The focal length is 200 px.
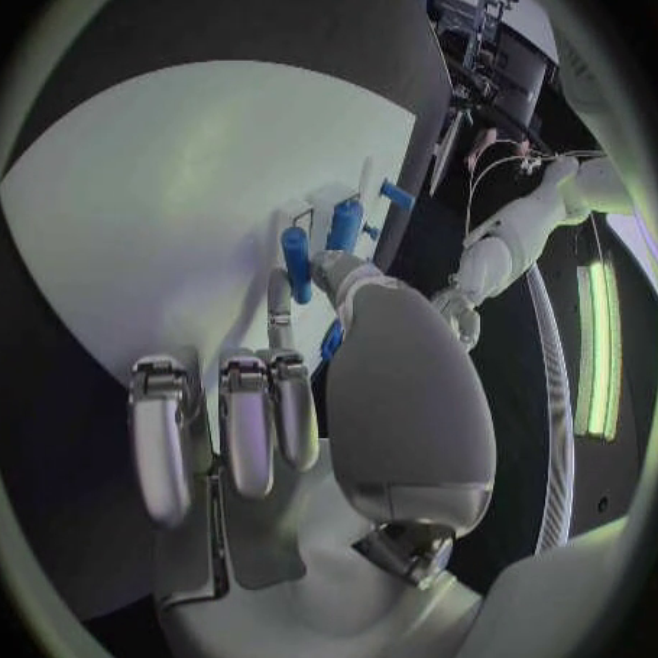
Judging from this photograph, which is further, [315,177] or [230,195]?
[315,177]

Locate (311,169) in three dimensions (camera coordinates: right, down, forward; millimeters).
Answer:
(-11, -85, 114)

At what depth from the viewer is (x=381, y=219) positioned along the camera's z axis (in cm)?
29.6

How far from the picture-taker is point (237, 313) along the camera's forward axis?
4.80 inches

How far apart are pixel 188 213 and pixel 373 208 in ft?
0.755

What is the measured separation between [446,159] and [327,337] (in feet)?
5.483

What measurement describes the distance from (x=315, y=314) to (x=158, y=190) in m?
0.215

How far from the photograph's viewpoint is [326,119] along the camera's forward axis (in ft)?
0.321

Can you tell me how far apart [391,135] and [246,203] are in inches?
7.80

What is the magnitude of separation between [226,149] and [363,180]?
15.1 cm

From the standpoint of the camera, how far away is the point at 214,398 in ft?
0.453

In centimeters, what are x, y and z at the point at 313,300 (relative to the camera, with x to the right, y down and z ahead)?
(-1.8, -2.7, 22.4)

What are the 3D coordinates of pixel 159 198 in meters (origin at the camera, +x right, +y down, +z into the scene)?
(-0.062, -0.039, 0.049)

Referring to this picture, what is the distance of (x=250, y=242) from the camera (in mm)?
103

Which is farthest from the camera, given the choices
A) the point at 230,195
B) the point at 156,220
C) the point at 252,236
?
the point at 252,236

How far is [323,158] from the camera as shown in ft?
0.381

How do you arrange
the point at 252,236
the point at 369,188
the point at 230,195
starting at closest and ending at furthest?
1. the point at 230,195
2. the point at 252,236
3. the point at 369,188

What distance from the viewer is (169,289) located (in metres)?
0.070

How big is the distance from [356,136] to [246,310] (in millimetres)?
143

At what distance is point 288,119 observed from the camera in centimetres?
7.8

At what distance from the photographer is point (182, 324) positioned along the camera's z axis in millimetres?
85

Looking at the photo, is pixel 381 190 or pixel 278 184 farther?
pixel 381 190

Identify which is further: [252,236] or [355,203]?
[355,203]
